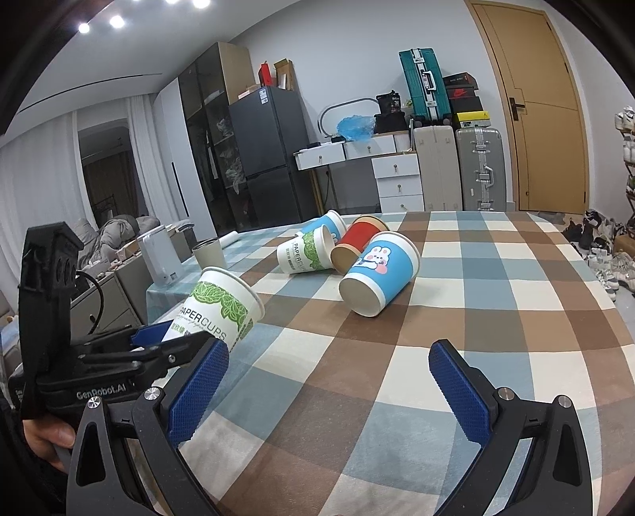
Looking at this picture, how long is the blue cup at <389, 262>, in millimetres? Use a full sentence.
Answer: Lengthwise, the blue cup at <389, 262> comes in at around 110 millimetres.
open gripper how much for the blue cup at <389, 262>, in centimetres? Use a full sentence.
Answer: Measured across, the blue cup at <389, 262> comes to 6.0 centimetres.
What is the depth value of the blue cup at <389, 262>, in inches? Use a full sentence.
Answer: Seen from the camera, the blue cup at <389, 262> lies at a depth of 10.5 inches.
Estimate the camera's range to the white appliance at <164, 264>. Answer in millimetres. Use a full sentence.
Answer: Relative to the camera, the white appliance at <164, 264> sits at a depth of 832 millimetres.
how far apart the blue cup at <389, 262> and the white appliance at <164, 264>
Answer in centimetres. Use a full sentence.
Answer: The straight-line distance between the blue cup at <389, 262> and the white appliance at <164, 264> is 93.0 centimetres.
